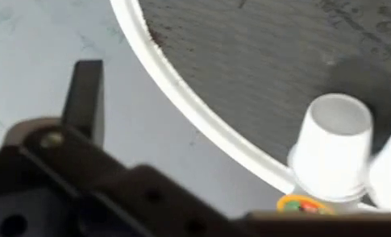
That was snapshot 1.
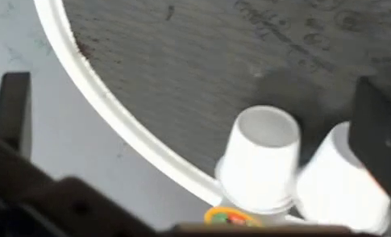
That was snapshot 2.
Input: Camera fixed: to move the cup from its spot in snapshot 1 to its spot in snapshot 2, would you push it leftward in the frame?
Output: yes
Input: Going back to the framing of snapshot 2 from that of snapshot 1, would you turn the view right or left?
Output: right
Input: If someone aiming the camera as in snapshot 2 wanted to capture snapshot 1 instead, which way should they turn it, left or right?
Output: left
